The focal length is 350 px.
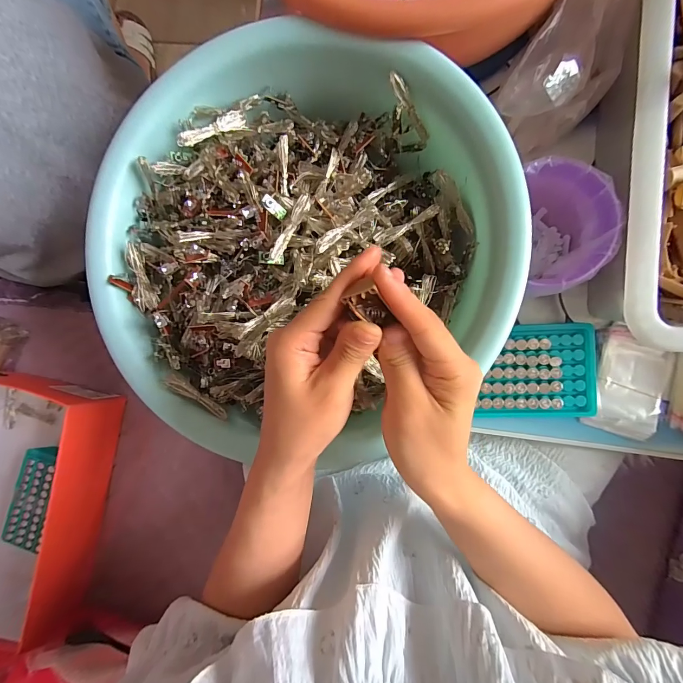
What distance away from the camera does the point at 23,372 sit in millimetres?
530

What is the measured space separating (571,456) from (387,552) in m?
0.264

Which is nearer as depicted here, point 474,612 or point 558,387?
point 474,612

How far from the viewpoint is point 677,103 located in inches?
10.16

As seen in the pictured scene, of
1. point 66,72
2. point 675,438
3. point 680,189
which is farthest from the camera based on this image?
point 66,72

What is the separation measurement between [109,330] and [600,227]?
1.454 ft

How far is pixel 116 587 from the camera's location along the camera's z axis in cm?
48.0

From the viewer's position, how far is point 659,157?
0.257 meters

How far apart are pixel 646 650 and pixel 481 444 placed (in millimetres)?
211

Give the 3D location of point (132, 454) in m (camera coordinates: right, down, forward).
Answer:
(-0.297, 0.160, 0.498)

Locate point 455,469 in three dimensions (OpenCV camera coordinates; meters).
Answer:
(0.063, 0.071, 0.194)

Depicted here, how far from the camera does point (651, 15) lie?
10.33 inches

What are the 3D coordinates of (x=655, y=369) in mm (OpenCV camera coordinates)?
(322, 29, 359)

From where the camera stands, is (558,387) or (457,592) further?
(558,387)

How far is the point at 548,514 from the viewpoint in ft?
1.204

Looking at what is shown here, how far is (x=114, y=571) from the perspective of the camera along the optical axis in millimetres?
481

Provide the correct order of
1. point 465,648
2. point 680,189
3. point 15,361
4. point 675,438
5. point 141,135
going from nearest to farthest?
point 465,648
point 680,189
point 141,135
point 675,438
point 15,361

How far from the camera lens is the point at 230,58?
0.969 ft

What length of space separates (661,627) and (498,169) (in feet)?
1.737

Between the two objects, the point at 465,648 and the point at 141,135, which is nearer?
the point at 465,648

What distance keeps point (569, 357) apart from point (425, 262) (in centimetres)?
18.3

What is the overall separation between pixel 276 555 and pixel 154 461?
12.79 inches

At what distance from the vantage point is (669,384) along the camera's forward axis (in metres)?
0.361
